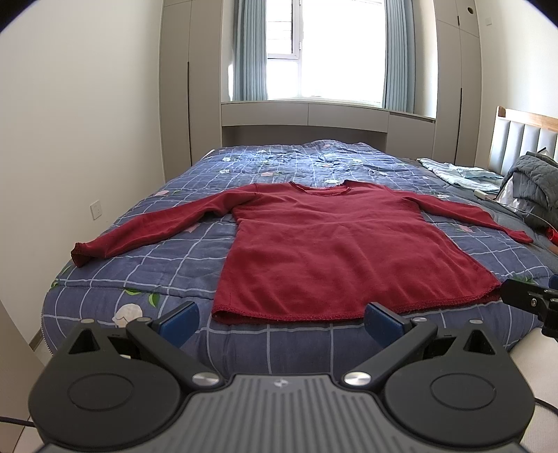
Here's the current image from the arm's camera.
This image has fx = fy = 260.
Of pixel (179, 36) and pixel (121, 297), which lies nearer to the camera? pixel (121, 297)
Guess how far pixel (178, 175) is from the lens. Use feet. 6.9
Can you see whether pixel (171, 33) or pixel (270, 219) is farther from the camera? pixel (171, 33)
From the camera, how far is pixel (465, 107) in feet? 5.6
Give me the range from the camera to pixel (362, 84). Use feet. 7.2
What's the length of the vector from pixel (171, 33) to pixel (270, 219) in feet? 7.1
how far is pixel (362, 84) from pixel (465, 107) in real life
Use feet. 3.5
